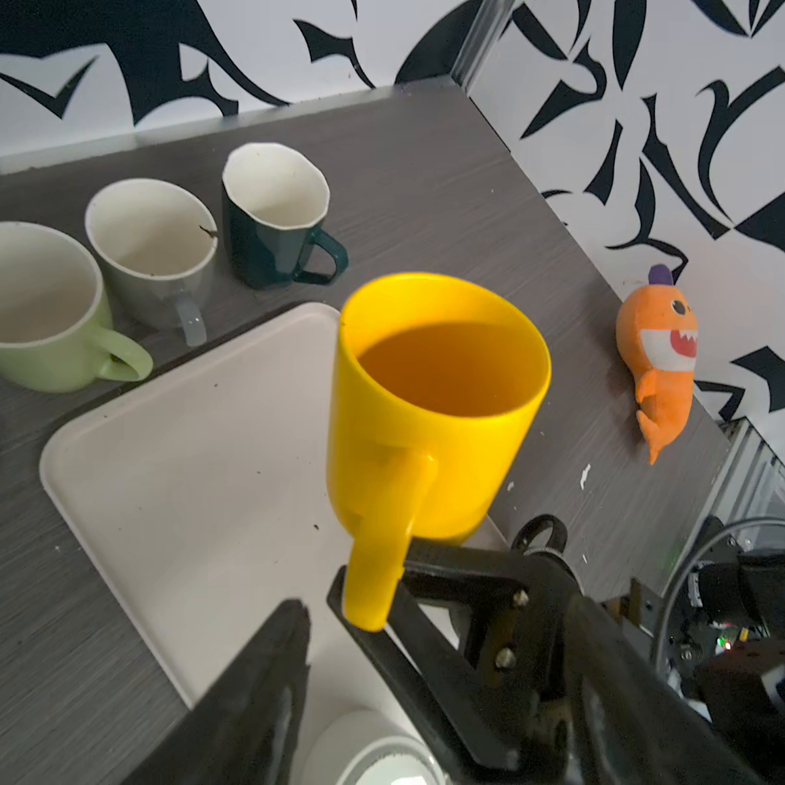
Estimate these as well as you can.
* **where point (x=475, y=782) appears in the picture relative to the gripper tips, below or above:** below
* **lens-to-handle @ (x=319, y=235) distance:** 0.38 metres
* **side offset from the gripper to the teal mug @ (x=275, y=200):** 0.14 metres to the left
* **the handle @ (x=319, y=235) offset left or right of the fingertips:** 0.09 metres to the left
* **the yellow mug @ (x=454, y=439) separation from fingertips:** 0.05 metres
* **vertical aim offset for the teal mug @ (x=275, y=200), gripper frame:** 0.04 metres up
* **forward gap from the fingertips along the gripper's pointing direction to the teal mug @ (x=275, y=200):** 0.37 metres
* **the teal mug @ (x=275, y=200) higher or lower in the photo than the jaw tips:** higher
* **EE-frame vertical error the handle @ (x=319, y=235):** 0.02 metres up
